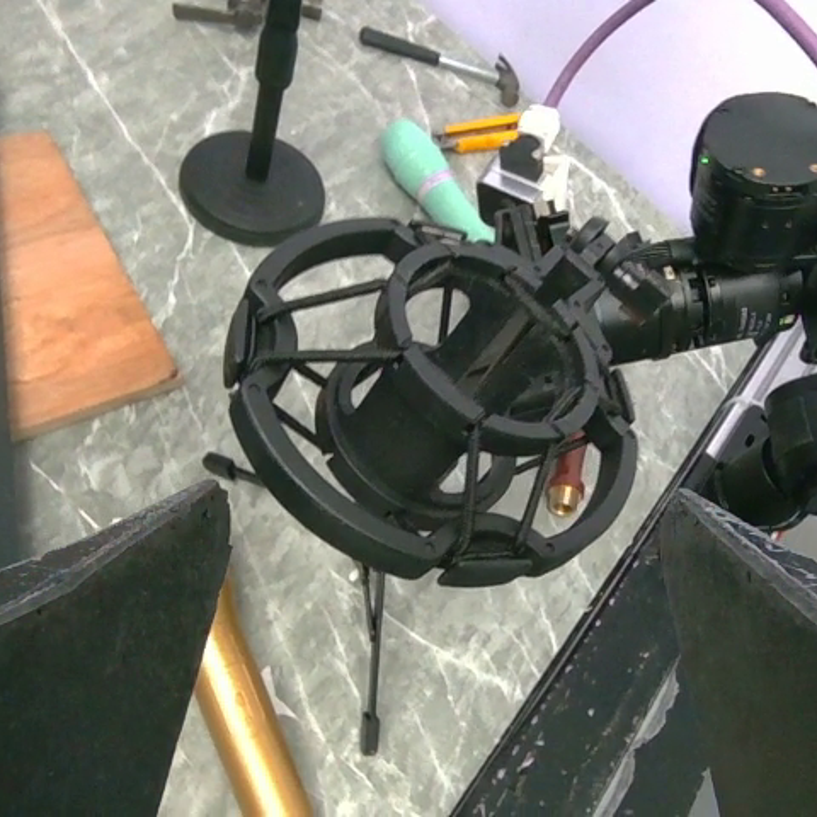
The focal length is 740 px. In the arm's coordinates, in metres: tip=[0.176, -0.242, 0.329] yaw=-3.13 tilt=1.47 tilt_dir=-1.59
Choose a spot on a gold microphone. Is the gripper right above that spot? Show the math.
Gold microphone: at (234, 698)
Spot straight below the gripper: (256, 731)
Offset right in the picture ≈ -0.014 m
Offset up in the picture ≈ 0.014 m
Picture right, in the arm's axes = (cos(yaw), sin(yaw)) = (cos(-3.13), sin(-3.13)) = (-1.000, -0.012)
Picture up, in the arm's axes = (-sin(yaw), cos(yaw)) = (0.012, -1.000)
Move = offset right · picture right + offset up · picture up = -0.014 · (-1.000, -0.012) + 0.014 · (0.012, -1.000) = (0.014, -0.014) m
New position = tip + move = (0.176, -0.242) + (0.014, -0.014) = (0.190, -0.256) m
Length of the move = √(0.014² + (-0.014)²) = 0.01980 m
Lined up (within 0.02 m)? 0.01980 < 0.02, so yes
